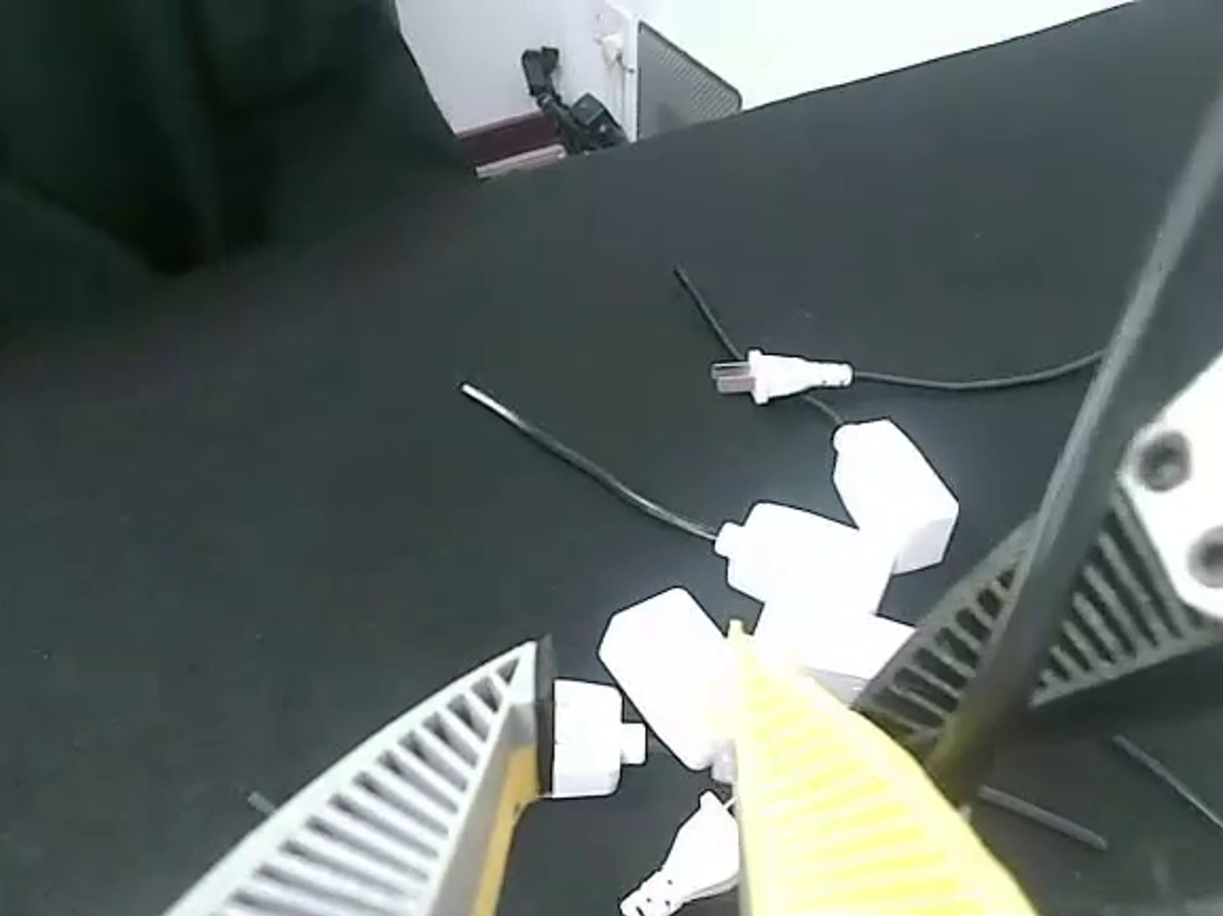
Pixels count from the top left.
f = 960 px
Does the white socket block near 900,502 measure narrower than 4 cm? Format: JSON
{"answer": true}
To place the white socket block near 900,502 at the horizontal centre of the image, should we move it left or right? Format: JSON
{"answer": "left"}
